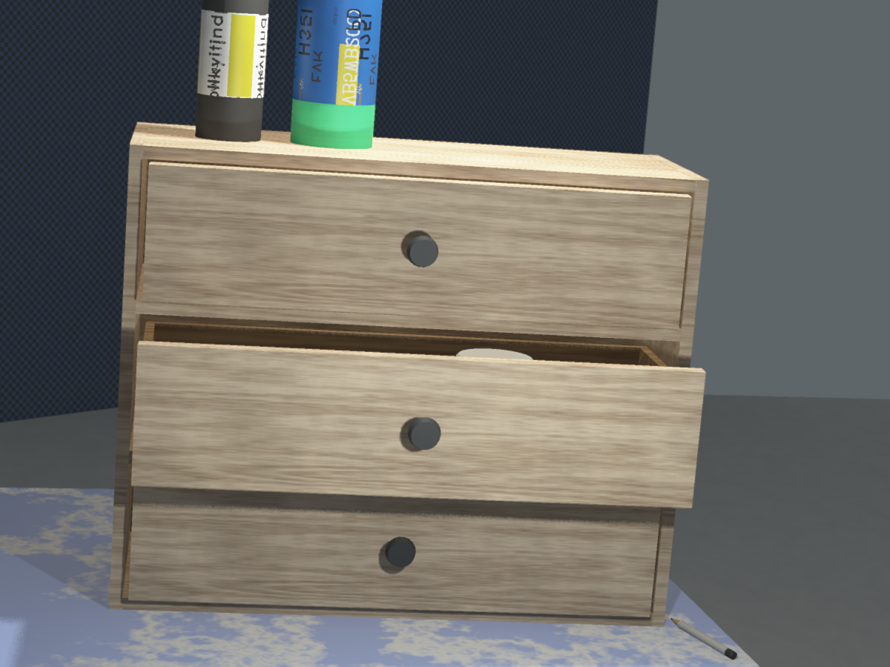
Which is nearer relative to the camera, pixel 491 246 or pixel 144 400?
pixel 144 400

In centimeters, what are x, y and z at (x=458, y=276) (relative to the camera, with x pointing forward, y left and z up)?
(174.3, -1.2, 5.0)

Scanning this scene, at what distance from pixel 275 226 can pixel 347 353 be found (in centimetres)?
15.0

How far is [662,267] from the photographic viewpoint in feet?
5.787

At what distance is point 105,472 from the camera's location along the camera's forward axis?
17.171 feet

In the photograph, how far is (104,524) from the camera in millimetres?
2029

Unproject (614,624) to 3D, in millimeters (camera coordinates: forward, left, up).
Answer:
(1839, -158, -271)

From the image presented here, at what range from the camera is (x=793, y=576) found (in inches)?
188.51

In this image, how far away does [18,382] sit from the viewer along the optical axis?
5.680 metres

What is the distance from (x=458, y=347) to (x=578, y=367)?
219 mm

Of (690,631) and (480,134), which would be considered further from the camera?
(480,134)

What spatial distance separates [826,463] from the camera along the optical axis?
5.928 meters

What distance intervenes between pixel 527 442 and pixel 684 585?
10.038 ft

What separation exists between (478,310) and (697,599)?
9.608ft

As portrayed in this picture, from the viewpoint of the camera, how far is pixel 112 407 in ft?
19.467

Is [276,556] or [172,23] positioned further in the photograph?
[172,23]

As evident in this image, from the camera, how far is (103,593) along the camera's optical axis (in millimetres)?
1819

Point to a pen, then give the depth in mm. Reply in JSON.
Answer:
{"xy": [705, 639], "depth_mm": 1802}
